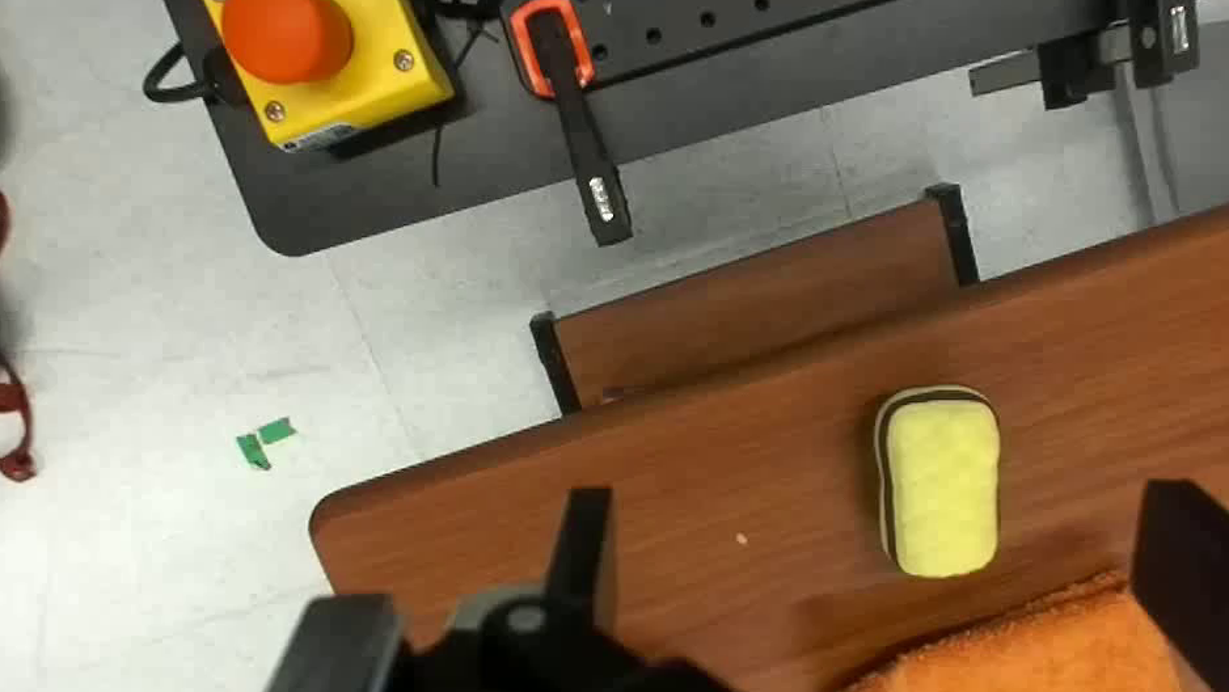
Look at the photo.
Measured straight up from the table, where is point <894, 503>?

34 millimetres.

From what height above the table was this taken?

423 millimetres.

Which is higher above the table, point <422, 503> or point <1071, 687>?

Point <1071, 687>.

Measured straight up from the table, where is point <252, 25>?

19 millimetres.

